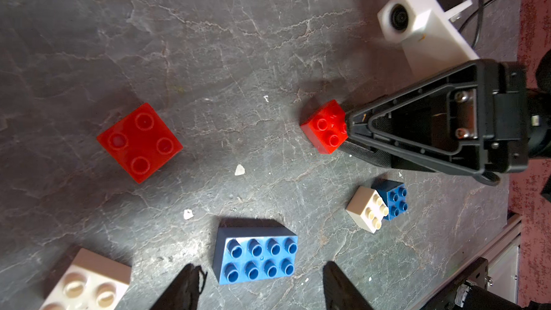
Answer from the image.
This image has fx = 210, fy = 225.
**Question:** Is the long blue studded plastic brick at x=255, y=252 within a radius of 100 millimetres around the gripper fingertips? (Y/N)
**Answer:** Y

